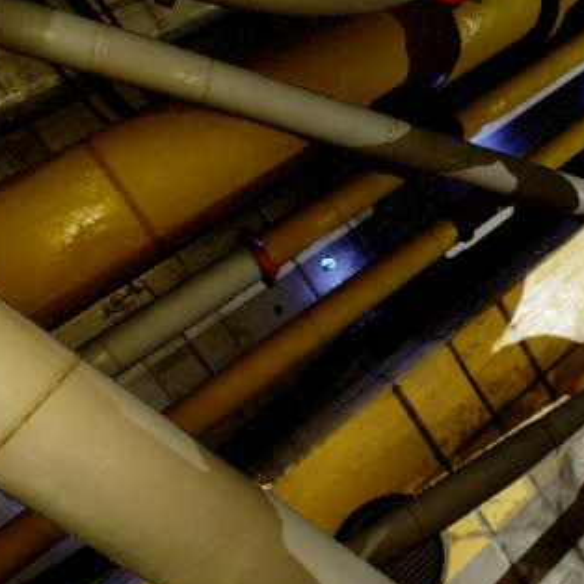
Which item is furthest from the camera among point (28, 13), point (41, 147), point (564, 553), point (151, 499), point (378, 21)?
point (564, 553)

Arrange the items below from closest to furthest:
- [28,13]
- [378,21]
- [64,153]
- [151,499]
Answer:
[151,499] → [28,13] → [64,153] → [378,21]

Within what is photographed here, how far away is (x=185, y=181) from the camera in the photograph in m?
3.16

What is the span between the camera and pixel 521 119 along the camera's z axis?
4.43 metres

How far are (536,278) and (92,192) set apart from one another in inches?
112

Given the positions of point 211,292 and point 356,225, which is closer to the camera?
point 211,292

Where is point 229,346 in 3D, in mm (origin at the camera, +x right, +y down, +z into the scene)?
(-361, 348, 3933)

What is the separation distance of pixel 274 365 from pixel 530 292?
1852 millimetres

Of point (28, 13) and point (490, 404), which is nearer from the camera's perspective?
point (28, 13)

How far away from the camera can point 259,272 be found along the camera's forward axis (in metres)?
3.57

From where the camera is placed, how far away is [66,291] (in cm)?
313

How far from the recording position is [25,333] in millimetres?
2219

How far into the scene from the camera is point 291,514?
2498 mm

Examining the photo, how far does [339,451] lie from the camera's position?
3641 millimetres

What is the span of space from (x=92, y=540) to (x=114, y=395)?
50 centimetres

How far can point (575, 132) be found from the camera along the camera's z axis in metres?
4.07

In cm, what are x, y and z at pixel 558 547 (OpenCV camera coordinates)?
(192, 184, 404)

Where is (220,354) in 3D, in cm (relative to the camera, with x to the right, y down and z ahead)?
(-42, 39, 392)

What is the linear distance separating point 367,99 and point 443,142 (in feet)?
1.69

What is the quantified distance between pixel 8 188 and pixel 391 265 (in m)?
2.09

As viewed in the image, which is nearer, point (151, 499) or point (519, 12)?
point (151, 499)

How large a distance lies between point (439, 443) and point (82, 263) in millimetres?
2372

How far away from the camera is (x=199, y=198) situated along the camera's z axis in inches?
127
